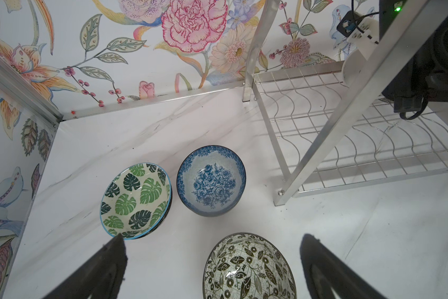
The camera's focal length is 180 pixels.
Q: Along the gripper's pointing direction, how far is the fingertip plane from the leaf-patterned bowl at pixel [248, 277]?
A: 9.2 centimetres
Q: Figure out the distance from the fingertips to the blue floral bowl at pixel [211, 176].
A: 25.1 centimetres
Q: Say whether I should move up or down, in my camera's view, to point at the leaf-patterned bowl at pixel [248, 277].
A: Down
Q: Where does the leaf-patterned bowl at pixel [248, 277] sit laterally compared with the fingertips?
A: Right: 5.3 centimetres
